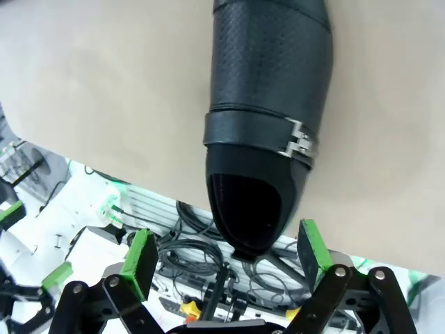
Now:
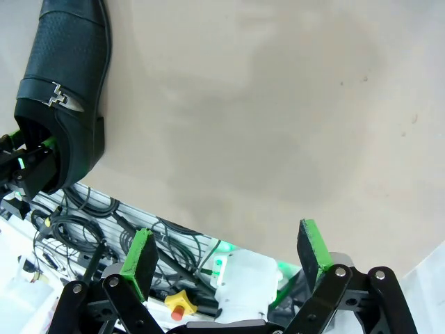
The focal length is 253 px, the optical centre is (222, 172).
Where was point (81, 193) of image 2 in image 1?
[201, 217]
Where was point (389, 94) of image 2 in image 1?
out of view
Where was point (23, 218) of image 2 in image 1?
[119, 242]
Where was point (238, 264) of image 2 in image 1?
hidden
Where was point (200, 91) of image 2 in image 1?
[434, 125]
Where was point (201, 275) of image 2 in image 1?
hidden
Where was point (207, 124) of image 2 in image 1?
[432, 159]
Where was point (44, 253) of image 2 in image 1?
hidden
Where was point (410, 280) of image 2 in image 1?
out of view
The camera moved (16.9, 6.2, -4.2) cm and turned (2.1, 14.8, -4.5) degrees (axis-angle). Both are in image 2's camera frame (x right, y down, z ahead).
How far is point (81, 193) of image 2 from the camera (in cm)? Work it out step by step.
In image 1: (201, 217)
Lens distortion: too large to triangulate
Depth ≈ 60.9 cm
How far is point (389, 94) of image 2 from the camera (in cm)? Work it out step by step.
In image 1: out of view, so can't triangulate
Depth ≈ 21.3 cm
